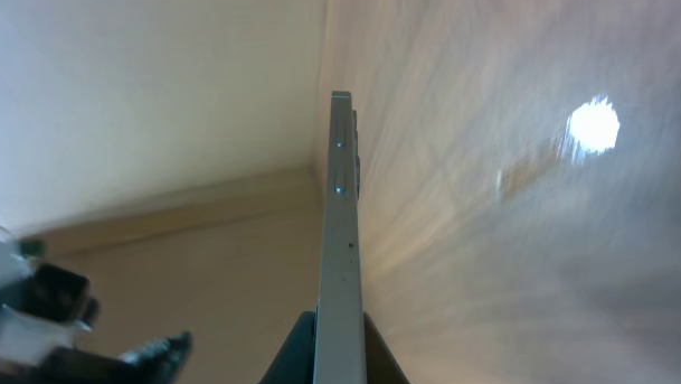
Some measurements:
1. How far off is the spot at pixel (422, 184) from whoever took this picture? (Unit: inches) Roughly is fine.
About 14 in
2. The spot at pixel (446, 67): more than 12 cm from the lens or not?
Yes
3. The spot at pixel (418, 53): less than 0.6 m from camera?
Yes
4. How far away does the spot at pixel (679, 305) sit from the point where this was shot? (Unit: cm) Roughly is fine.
About 15 cm
